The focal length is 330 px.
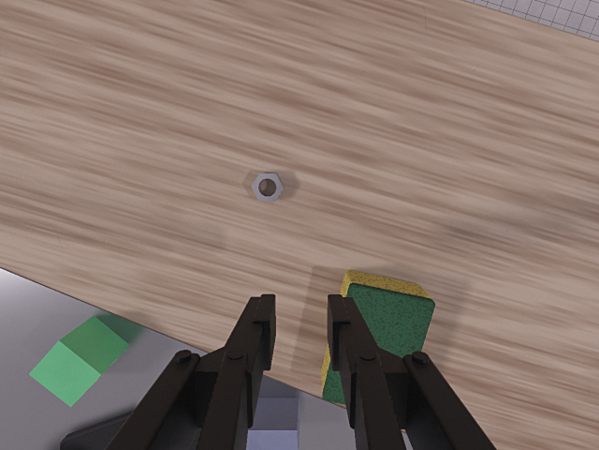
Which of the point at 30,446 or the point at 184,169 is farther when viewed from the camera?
the point at 30,446

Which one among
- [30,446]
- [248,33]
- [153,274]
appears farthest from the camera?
[30,446]

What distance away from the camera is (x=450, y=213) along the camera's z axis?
9.28 inches

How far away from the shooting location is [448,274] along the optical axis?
0.245m

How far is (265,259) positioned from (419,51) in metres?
0.176

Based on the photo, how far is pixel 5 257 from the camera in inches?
10.03

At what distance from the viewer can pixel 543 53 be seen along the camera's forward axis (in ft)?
0.699

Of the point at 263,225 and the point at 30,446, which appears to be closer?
the point at 263,225

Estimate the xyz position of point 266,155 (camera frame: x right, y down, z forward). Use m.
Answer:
(-0.023, -0.049, 0.232)

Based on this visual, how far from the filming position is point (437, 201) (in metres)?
0.234

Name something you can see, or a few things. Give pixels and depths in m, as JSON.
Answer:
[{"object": "sponge", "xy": [387, 318], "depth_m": 0.219}, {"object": "nut", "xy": [259, 191], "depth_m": 0.228}, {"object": "block", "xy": [275, 425], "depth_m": 0.242}]

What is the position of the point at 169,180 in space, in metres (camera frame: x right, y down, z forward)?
(-0.093, -0.032, 0.238)

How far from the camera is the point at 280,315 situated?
0.256 metres

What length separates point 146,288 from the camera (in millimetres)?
256

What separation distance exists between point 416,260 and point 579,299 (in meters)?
0.124

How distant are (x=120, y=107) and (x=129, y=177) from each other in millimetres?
48

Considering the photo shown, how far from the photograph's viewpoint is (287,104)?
0.225m

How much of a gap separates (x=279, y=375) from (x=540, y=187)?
23.7 cm
